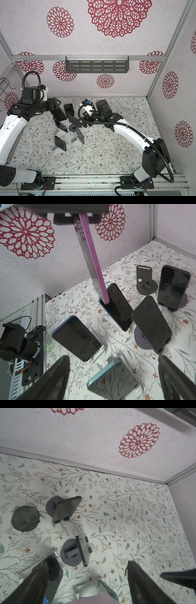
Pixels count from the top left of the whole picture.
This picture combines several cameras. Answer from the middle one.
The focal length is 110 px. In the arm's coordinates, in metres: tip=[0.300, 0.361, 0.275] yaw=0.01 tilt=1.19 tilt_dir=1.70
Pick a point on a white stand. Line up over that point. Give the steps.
White stand: pixel (136, 389)
Spot straight below the gripper: (139, 385)
Error right in the image ≈ -0.008 m
Error up in the image ≈ -0.006 m
Image right, in the arm's axes = (cos(yaw), sin(yaw)) = (cos(0.01), sin(0.01)) = (1.000, 0.010)
Image up, in the arm's axes = (-sin(yaw), cos(yaw)) = (-0.010, 1.000)
Move = error right · image right + error up · image up = -0.008 · (1.000, 0.010) + (-0.006) · (-0.010, 1.000) = (-0.008, -0.006) m
New position = tip + move = (0.300, 0.361) + (-0.008, -0.006) = (0.292, 0.355) m
Length of the move = √((-0.008)² + (-0.006)²) = 0.010 m
Lined up to begin with (within 0.02 m)? 0.010 < 0.02, so yes
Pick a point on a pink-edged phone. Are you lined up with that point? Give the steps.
Pink-edged phone: pixel (89, 248)
Spot straight below the gripper: (139, 385)
Error right in the image ≈ -0.019 m
Error up in the image ≈ 0.114 m
Image right, in the arm's axes = (cos(yaw), sin(yaw)) = (cos(0.01), sin(0.01)) = (1.000, 0.010)
Image up, in the arm's axes = (-sin(yaw), cos(yaw)) = (-0.010, 1.000)
Move = error right · image right + error up · image up = -0.019 · (1.000, 0.010) + 0.114 · (-0.010, 1.000) = (-0.020, 0.114) m
New position = tip + move = (0.300, 0.361) + (-0.020, 0.114) = (0.280, 0.475) m
Length of the move = √((-0.020)² + 0.114²) = 0.116 m
Lined up (within 0.02 m)? 0.116 ≥ 0.02, so no
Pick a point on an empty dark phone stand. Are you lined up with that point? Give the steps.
Empty dark phone stand: pixel (145, 280)
Spot straight below the gripper: (139, 385)
Error right in the image ≈ 0.071 m
Error up in the image ≈ 0.288 m
Image right, in the arm's axes = (cos(yaw), sin(yaw)) = (cos(0.01), sin(0.01)) = (1.000, 0.010)
Image up, in the arm's axes = (-sin(yaw), cos(yaw)) = (-0.010, 1.000)
Move = error right · image right + error up · image up = 0.071 · (1.000, 0.010) + 0.288 · (-0.010, 1.000) = (0.068, 0.289) m
New position = tip + move = (0.300, 0.361) + (0.068, 0.289) = (0.368, 0.650) m
Length of the move = √(0.068² + 0.289²) = 0.297 m
Lined up (within 0.02 m)? 0.297 ≥ 0.02, so no
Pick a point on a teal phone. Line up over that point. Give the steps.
Teal phone: pixel (111, 380)
Spot straight below the gripper: (139, 385)
Error right in the image ≈ -0.041 m
Error up in the image ≈ 0.000 m
Image right, in the arm's axes = (cos(yaw), sin(yaw)) = (cos(0.01), sin(0.01)) = (1.000, 0.010)
Image up, in the arm's axes = (-sin(yaw), cos(yaw)) = (-0.010, 1.000)
Move = error right · image right + error up · image up = -0.041 · (1.000, 0.010) + 0.000 · (-0.010, 1.000) = (-0.041, 0.000) m
New position = tip + move = (0.300, 0.361) + (-0.041, 0.000) = (0.259, 0.361) m
Length of the move = √((-0.041)² + 0.000²) = 0.041 m
Lined up to begin with (within 0.02 m)? 0.041 ≥ 0.02, so no
